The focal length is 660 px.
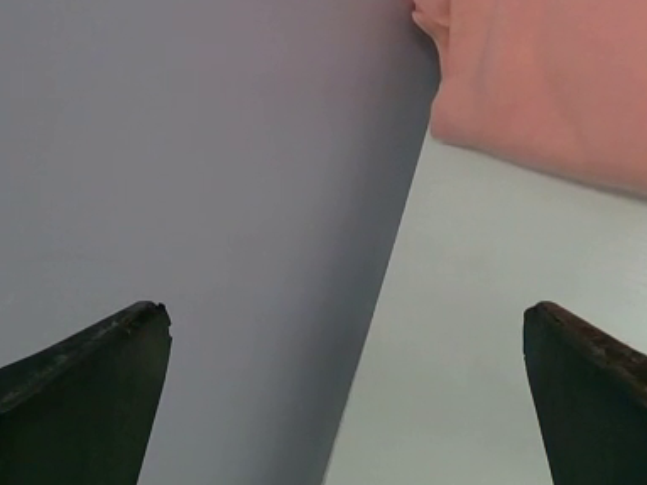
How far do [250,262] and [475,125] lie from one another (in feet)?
0.451

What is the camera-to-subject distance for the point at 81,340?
0.397ft

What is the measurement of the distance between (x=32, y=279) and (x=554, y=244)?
0.234 meters

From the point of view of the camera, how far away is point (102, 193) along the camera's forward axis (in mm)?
291

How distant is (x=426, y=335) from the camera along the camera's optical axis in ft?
1.153

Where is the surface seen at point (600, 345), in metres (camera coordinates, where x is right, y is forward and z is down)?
(0.047, 0.110, 0.018)

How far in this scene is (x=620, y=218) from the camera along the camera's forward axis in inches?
11.56

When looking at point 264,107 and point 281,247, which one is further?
point 281,247

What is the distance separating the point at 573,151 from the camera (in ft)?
0.938

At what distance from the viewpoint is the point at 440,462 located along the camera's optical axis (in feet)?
1.095

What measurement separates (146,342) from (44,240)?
159mm

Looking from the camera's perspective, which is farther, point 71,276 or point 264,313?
point 264,313

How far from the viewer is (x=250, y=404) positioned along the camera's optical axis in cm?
38.3

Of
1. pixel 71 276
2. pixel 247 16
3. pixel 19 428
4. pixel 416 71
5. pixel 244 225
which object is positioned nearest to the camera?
pixel 19 428

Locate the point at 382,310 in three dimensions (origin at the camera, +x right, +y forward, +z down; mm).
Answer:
(34, 373, 38)

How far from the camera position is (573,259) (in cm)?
30.5

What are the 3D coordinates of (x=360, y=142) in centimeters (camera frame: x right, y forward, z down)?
(2.2, 39.1, -5.9)

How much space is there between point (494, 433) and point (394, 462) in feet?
0.205

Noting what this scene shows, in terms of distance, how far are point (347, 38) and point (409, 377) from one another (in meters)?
0.189

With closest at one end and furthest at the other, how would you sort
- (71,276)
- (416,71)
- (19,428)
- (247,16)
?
(19,428) < (71,276) < (247,16) < (416,71)

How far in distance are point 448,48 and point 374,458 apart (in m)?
0.227

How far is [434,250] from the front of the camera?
1.168 feet

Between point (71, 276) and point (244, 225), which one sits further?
point (244, 225)
